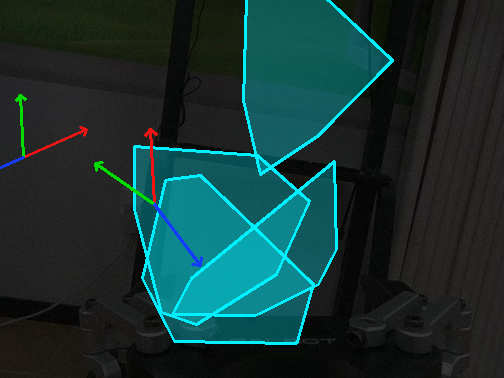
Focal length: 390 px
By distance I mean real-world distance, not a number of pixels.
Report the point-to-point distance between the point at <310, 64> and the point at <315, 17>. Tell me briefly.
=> Approximately 4.8 inches.
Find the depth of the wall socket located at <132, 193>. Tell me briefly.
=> About 42.4 inches from the camera.
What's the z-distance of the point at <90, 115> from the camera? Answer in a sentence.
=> That's 41.2 inches.
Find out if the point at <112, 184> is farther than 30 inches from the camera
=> Yes
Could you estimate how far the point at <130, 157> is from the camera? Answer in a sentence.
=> The camera is 42.1 inches from the point at <130, 157>.
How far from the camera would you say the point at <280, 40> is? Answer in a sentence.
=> I'd say 41.0 inches.
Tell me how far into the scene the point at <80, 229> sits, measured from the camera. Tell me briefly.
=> 43.0 inches.
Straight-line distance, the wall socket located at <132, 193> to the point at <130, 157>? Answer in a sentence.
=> That's roughly 3.9 inches.
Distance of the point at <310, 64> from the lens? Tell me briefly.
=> Approximately 41.6 inches.
